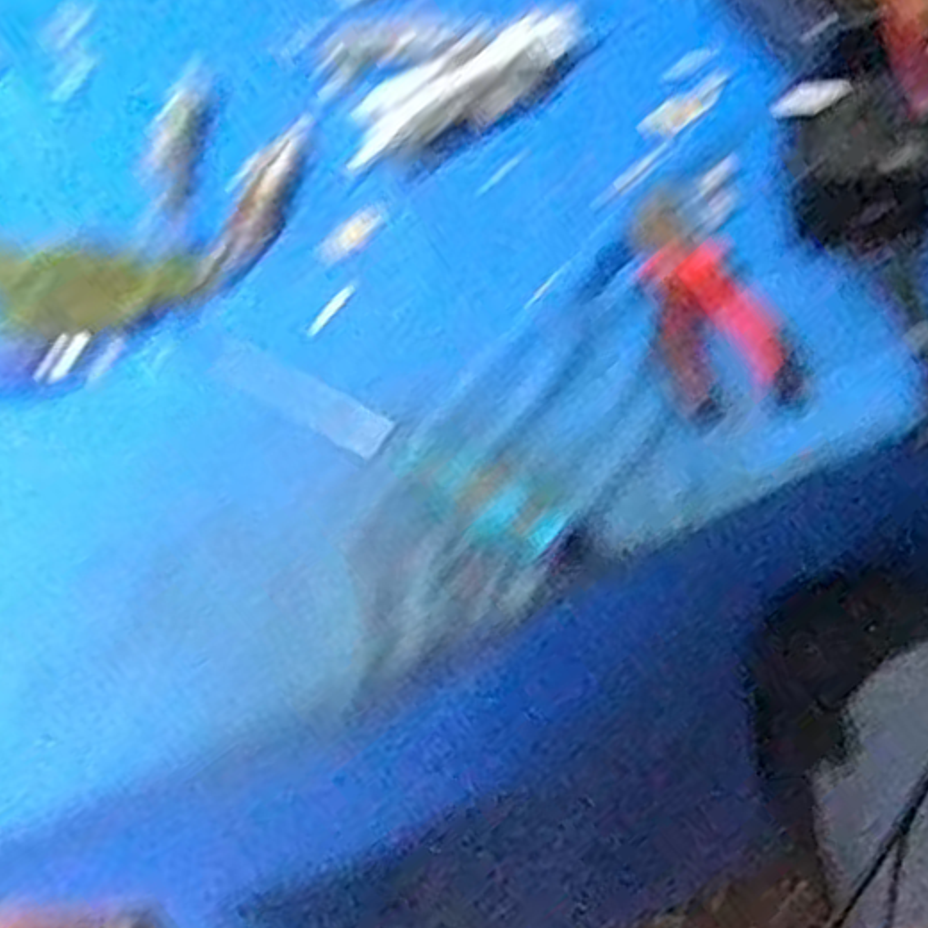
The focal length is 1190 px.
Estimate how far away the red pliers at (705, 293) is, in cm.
58.4
